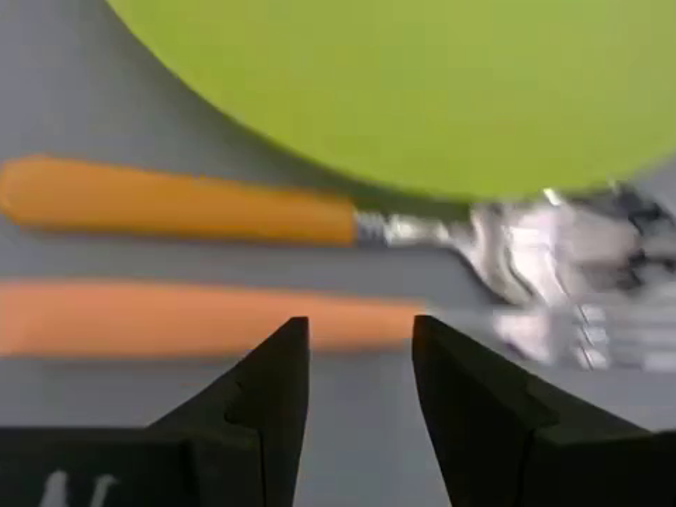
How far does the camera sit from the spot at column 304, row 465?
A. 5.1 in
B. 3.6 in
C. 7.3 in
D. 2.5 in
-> A
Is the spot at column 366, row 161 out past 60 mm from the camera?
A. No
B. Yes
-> B
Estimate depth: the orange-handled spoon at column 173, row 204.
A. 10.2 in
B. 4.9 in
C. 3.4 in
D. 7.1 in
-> B
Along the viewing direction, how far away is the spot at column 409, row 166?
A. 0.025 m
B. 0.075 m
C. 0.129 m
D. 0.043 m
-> C
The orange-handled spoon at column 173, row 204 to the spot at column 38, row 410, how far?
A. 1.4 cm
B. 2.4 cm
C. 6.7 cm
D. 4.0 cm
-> C
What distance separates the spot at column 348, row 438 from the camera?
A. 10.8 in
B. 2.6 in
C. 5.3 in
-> C
